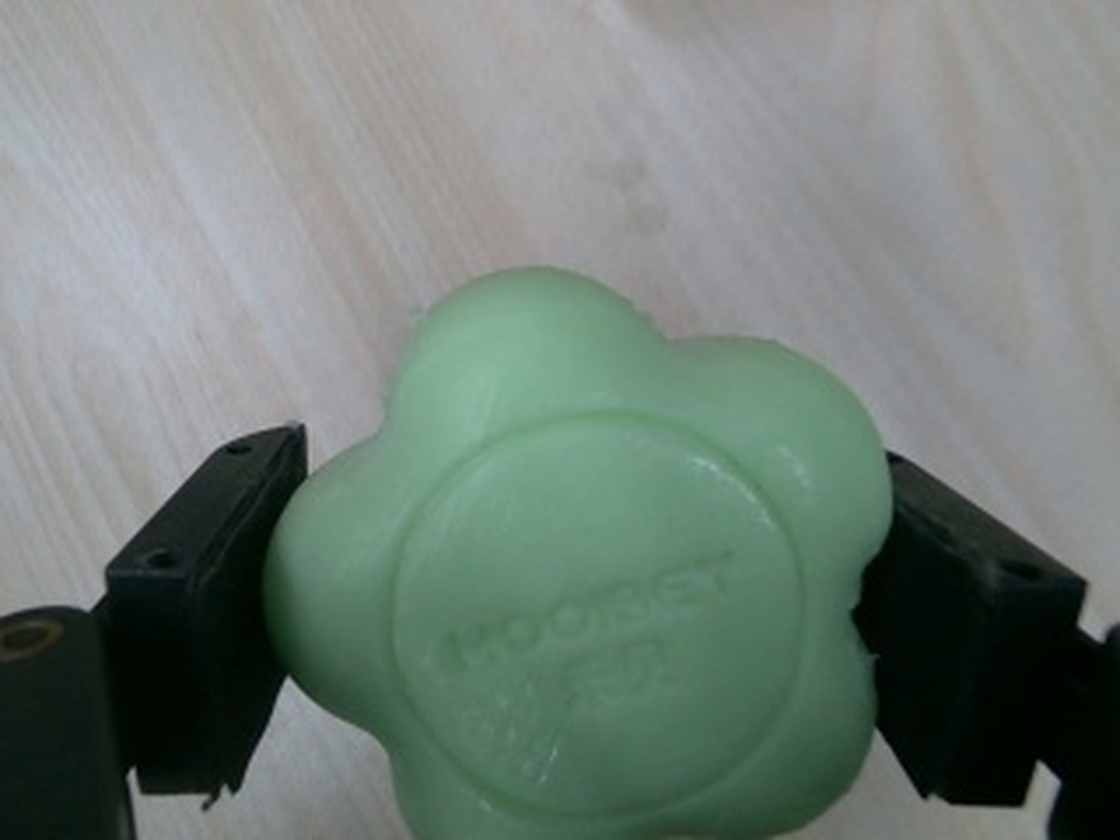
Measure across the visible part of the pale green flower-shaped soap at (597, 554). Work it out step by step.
True size ≈ 5.9 cm
Edges: (271, 554), (873, 554)
Size in the image = 873 − 271 = 602 px
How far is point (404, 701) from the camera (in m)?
0.070
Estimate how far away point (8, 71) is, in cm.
16.1
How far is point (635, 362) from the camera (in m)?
0.070
